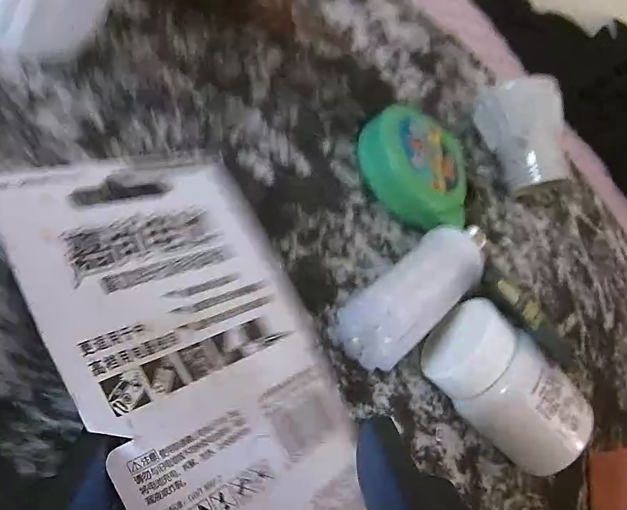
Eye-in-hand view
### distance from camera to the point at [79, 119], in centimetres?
Roughly 15.0 cm from the viewpoint.

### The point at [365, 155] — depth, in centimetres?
Somewhere near 23.9 cm.

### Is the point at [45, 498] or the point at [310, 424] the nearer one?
The closer one is the point at [45, 498].

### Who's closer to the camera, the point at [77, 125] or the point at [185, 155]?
The point at [77, 125] is nearer.

